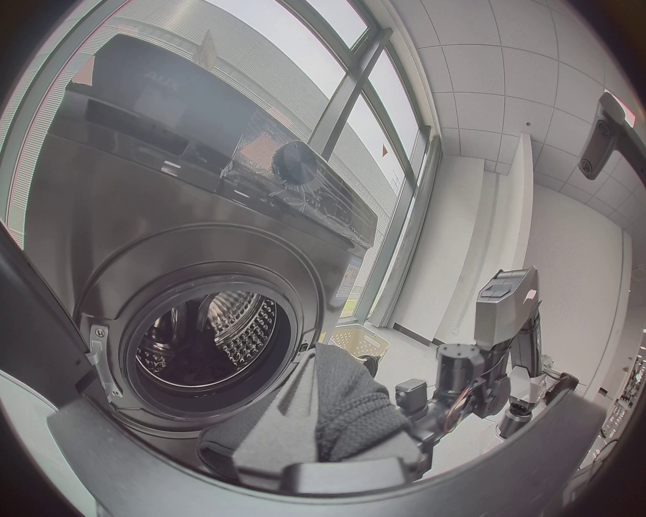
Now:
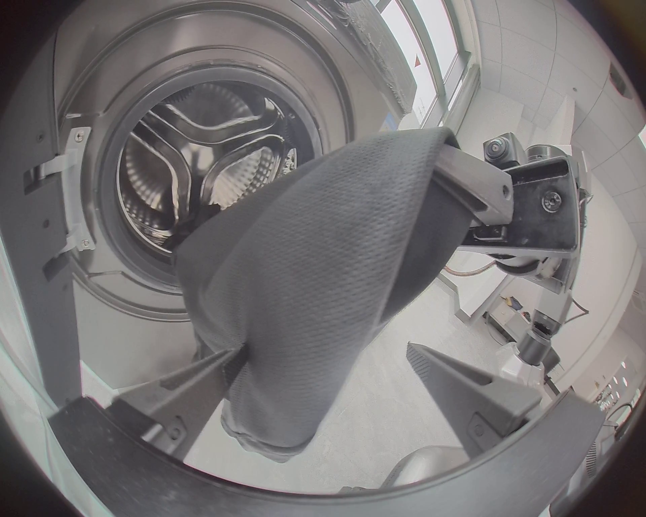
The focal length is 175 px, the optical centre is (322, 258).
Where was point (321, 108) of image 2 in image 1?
[290, 285]
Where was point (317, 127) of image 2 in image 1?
[288, 300]
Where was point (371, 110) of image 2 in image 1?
[335, 265]
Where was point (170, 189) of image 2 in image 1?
[168, 316]
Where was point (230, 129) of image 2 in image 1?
hidden
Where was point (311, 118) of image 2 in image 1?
[282, 296]
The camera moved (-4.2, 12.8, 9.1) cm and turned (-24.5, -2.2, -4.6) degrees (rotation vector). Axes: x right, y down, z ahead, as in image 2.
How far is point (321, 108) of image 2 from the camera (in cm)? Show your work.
Same point in image 1: (290, 285)
Lens distortion: too large to triangulate
Estimated depth ≈ 20.2 cm
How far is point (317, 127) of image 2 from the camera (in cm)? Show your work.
Same point in image 1: (288, 300)
Lens distortion: too large to triangulate
Estimated depth ≈ 21.9 cm
